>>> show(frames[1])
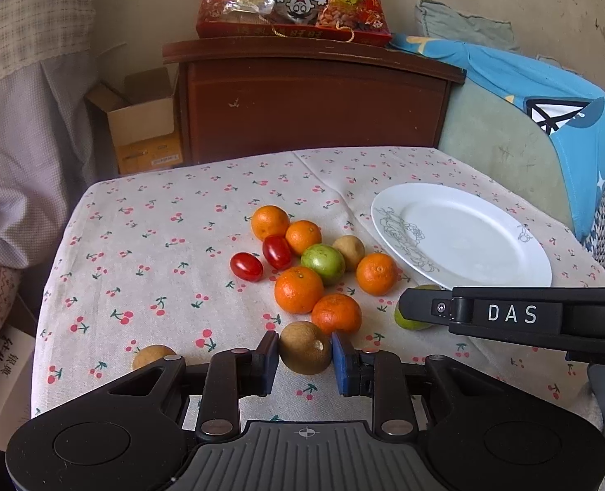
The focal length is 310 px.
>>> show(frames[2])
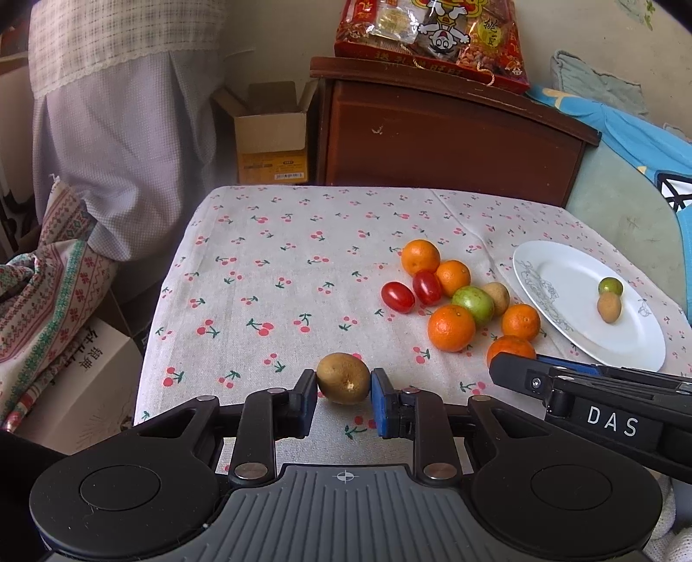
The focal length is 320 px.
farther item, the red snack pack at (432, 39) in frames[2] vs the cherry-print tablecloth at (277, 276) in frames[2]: red snack pack
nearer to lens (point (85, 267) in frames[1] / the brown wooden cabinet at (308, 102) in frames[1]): point (85, 267) in frames[1]
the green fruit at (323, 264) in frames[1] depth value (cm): 21.5
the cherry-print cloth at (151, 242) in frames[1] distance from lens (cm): 25.4
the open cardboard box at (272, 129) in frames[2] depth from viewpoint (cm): 47.9
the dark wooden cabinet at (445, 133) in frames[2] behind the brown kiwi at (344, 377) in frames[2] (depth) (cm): 25.3
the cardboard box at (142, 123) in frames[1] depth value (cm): 45.8
